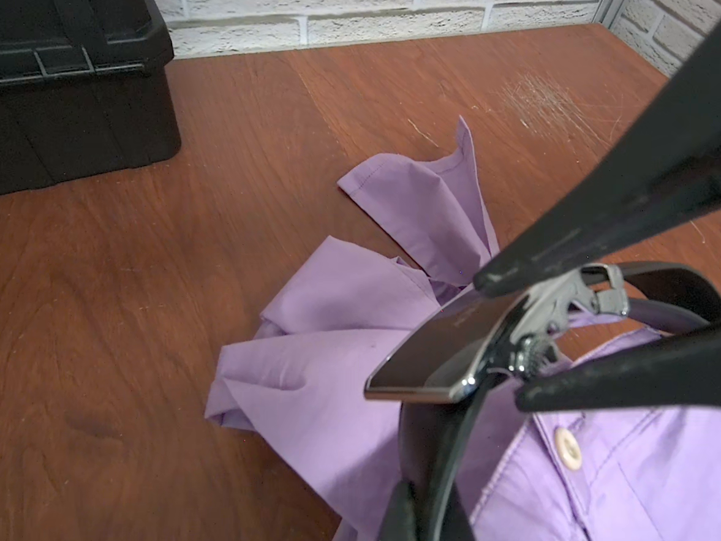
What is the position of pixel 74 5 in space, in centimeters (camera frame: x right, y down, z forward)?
(-17.8, -15.9, 29.3)

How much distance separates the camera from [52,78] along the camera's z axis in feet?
1.019

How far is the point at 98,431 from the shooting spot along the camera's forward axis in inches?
11.23

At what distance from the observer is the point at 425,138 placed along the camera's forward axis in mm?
470

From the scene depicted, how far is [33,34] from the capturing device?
29.9 cm

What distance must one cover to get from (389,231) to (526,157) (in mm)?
214

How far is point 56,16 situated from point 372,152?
0.257 m

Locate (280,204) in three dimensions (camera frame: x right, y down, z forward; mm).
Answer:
(-69, -57, 396)

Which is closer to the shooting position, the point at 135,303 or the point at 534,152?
the point at 135,303

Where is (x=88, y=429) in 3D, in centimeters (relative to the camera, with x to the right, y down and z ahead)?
(-16.2, 9.0, 28.6)

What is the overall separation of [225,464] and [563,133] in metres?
0.502

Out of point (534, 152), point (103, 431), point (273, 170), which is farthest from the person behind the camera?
point (534, 152)

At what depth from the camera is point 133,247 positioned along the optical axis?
361 millimetres

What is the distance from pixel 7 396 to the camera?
0.296 m

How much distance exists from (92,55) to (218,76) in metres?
0.193

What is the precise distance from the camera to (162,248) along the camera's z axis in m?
0.361

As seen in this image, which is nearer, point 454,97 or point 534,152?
point 534,152

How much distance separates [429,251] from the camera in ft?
1.197

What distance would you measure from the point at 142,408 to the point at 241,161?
0.223m

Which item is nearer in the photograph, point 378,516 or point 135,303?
point 378,516

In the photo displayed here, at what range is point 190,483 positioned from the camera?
0.885 feet

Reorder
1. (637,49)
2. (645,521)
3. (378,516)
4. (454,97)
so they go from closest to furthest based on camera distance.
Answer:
(645,521)
(378,516)
(454,97)
(637,49)

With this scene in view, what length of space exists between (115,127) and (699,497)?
447mm
